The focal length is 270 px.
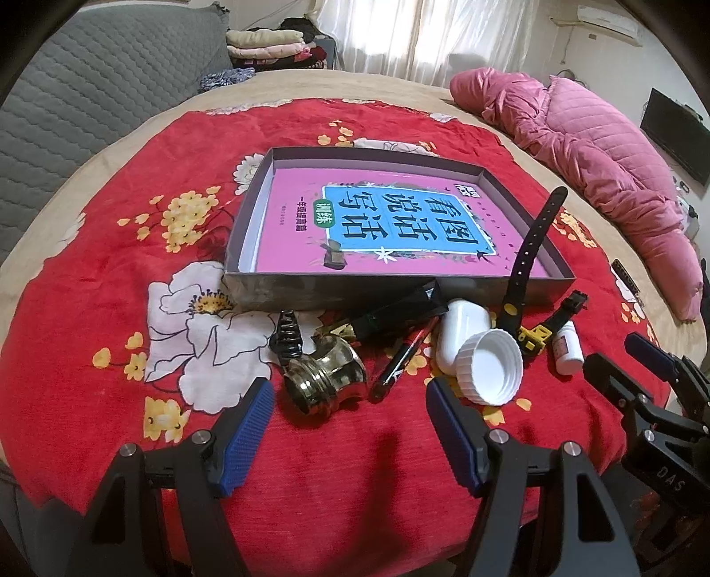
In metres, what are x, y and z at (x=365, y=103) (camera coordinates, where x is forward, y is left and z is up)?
(0.547, -0.035, 0.527)

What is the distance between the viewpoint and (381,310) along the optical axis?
0.560 ft

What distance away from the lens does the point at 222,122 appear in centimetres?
41.6

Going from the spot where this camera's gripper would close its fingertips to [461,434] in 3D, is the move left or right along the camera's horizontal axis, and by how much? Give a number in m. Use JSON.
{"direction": "right", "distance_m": 0.036}

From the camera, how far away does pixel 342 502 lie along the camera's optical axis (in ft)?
0.385

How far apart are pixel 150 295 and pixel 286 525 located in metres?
0.174

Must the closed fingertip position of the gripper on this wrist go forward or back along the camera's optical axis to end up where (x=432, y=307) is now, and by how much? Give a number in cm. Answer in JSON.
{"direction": "forward", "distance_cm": 3.5}

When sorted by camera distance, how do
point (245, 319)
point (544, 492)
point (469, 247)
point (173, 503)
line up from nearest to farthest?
1. point (544, 492)
2. point (173, 503)
3. point (245, 319)
4. point (469, 247)

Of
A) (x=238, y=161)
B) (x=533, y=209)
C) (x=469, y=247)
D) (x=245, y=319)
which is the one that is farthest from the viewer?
(x=533, y=209)

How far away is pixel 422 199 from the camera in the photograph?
289mm

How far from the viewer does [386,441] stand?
141 mm

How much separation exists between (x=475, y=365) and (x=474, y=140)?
581 millimetres

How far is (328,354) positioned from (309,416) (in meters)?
0.039

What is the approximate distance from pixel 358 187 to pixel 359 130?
0.666 feet

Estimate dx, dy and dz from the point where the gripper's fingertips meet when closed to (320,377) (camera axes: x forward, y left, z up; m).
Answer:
(0.004, 0.016, 0.001)

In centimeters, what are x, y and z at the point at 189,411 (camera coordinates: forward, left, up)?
(13.2, 9.5, -5.9)

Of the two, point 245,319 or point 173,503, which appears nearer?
point 173,503

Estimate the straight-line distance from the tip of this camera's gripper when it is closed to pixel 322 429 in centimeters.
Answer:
3.8

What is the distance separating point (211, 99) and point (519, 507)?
3.467ft

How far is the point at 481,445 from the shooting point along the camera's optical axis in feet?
0.229

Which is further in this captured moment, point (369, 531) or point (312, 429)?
point (312, 429)

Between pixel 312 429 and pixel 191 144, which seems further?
pixel 191 144

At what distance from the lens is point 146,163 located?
0.300m

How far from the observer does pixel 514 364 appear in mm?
166

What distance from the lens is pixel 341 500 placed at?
0.387ft

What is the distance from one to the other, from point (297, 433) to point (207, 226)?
0.213 m

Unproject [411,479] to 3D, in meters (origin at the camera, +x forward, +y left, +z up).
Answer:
(0.128, -0.033, -0.093)
